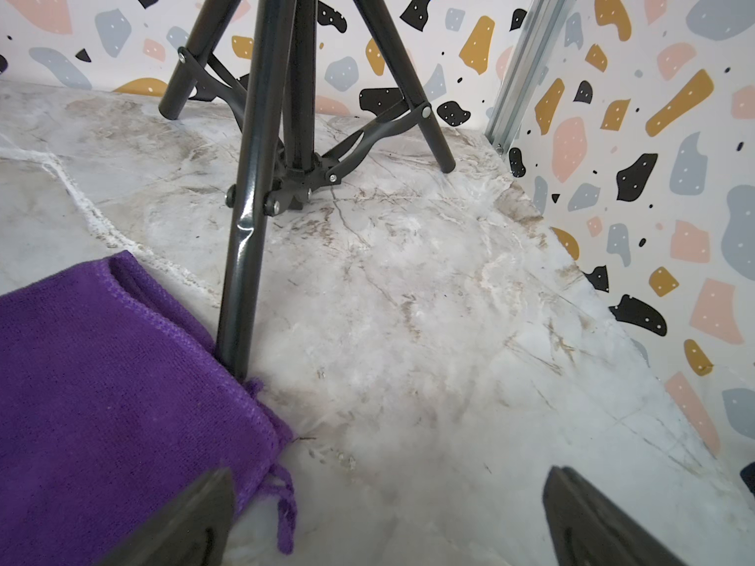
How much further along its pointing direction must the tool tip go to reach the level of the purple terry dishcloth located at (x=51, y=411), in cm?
4.0 cm

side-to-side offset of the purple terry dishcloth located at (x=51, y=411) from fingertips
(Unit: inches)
Left: 5.7 in

